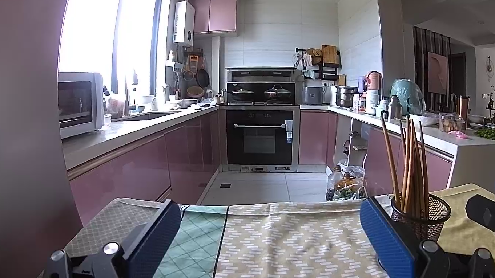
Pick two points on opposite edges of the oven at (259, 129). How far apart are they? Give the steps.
Actual size ≈ 78.0 cm
Edges: (259, 105), (259, 171)
Size in the image = 171 - 105 = 66 px
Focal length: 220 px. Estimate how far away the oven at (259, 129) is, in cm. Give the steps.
Distance from the camera = focal length × actual size / size in the image = 220 × 78.0 / 66 = 260.0 cm
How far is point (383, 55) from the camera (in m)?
1.720
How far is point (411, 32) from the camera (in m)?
2.848
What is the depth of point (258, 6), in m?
2.736
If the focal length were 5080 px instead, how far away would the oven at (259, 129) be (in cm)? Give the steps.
Distance from the camera = focal length × actual size / size in the image = 5080 × 78.0 / 66 = 6003.6 cm
